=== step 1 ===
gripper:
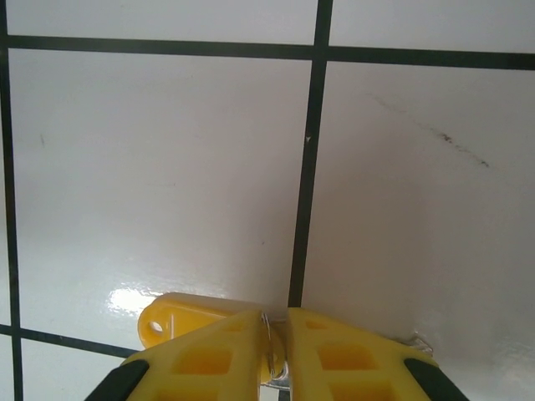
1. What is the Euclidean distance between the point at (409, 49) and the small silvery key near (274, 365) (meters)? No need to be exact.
About 0.10 m
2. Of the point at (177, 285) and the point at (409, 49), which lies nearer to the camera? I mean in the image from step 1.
The point at (409, 49)
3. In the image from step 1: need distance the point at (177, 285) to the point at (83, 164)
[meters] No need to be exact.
About 0.05 m
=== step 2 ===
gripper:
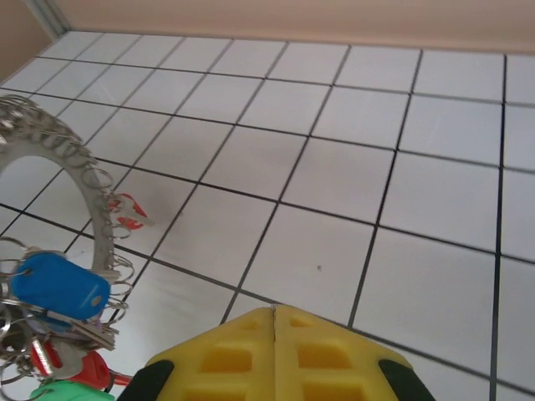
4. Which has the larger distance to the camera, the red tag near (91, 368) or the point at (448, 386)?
The point at (448, 386)
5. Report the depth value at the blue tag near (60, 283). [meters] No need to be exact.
About 0.15 m
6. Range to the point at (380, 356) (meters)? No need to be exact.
About 0.06 m
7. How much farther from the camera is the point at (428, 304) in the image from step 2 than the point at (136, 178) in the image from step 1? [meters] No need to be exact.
0.16 m
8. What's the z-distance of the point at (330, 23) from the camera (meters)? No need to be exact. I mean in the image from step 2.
About 0.51 m
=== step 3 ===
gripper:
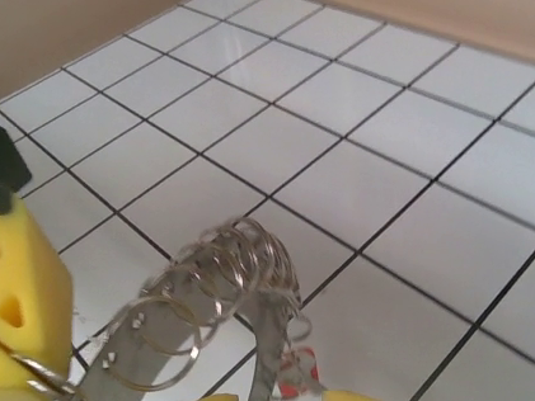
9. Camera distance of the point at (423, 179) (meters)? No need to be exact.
About 0.43 m
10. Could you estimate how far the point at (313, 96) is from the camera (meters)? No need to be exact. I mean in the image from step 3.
About 0.54 m
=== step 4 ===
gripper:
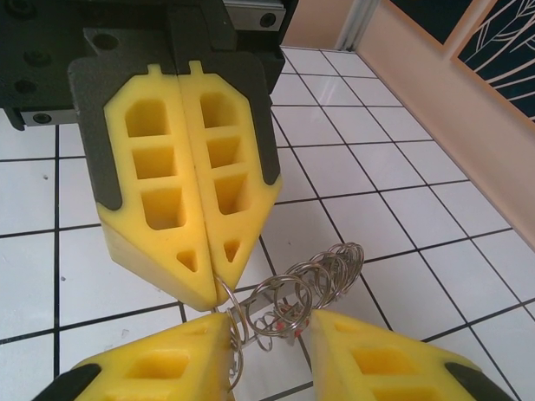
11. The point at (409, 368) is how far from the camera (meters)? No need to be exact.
About 0.06 m
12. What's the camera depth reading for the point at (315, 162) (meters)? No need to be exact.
About 0.50 m
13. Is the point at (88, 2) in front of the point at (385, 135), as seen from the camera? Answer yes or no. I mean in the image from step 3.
No
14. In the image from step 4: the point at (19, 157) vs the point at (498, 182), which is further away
The point at (498, 182)
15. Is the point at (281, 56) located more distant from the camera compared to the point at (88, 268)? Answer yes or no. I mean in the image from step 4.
No
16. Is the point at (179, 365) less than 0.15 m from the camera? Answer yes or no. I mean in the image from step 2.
Yes
